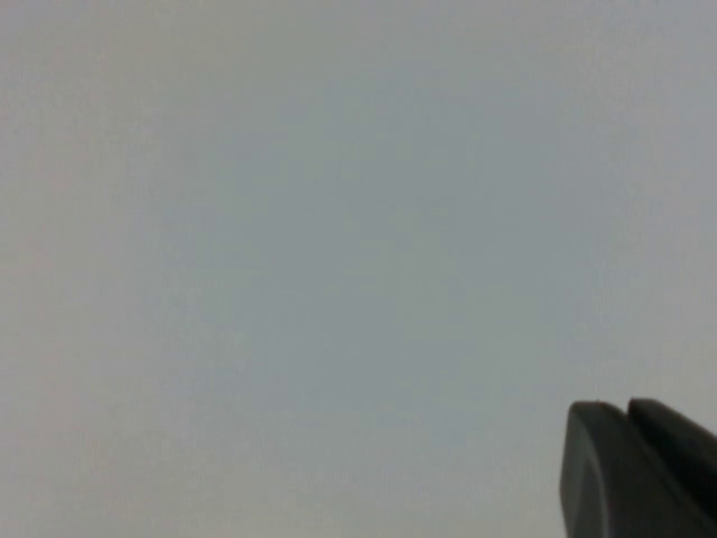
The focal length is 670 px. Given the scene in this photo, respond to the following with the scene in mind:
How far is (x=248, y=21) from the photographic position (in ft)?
1.10

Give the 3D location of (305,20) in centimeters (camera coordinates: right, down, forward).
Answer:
(-2.4, -12.7, 33.5)

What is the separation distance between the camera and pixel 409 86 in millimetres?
336

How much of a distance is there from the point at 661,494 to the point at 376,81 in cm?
28.5

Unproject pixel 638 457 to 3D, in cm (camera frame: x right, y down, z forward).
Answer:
(3.7, 2.3, 8.9)

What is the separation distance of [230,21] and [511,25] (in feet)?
0.45

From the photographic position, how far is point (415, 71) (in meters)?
0.34

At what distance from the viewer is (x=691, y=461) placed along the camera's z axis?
0.293 ft

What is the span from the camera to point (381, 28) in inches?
13.13

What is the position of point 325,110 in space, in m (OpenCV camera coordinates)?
(-0.014, -0.084, 0.339)

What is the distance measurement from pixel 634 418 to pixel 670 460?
0.01 metres

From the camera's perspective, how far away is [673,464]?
0.09 metres

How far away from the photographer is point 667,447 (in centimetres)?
9.3

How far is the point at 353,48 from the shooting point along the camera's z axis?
0.34 meters

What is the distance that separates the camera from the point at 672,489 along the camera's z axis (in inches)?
3.22
